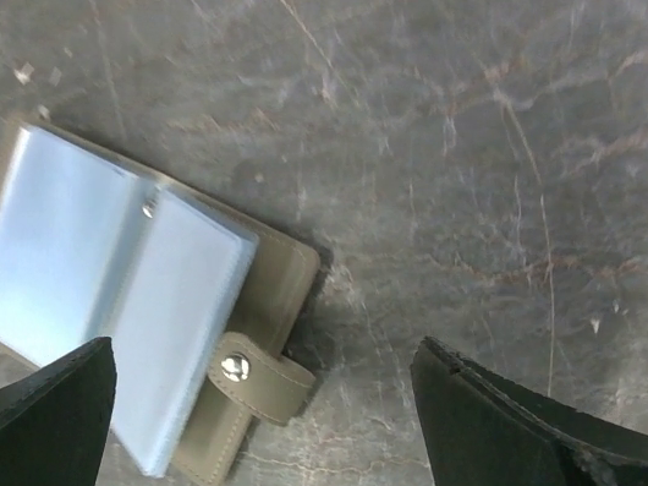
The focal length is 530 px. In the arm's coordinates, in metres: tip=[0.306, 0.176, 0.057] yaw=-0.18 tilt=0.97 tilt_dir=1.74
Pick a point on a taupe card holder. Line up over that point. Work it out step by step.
Taupe card holder: pixel (254, 385)
Spot straight below the gripper: (322, 335)
Gap right in the image: about -0.015 m
Gap up in the image: about -0.016 m
Image right, in the arm's axes = (cos(yaw), sin(yaw)) = (cos(-0.18), sin(-0.18)) = (0.984, -0.179)
Image up, in the arm's axes = (-sin(yaw), cos(yaw)) = (0.179, 0.984)
Move = gap right * image right + gap up * image up = -0.015 * (0.984, -0.179) + (-0.016) * (0.179, 0.984) = (-0.018, -0.013) m
Target = tip + move = (0.306, 0.176) + (-0.018, -0.013) = (0.288, 0.163) m
Distance to move = sqrt((-0.018)^2 + (-0.013)^2) = 0.022 m
Lined up to begin with (within 0.02 m)? 0.022 >= 0.02, so no
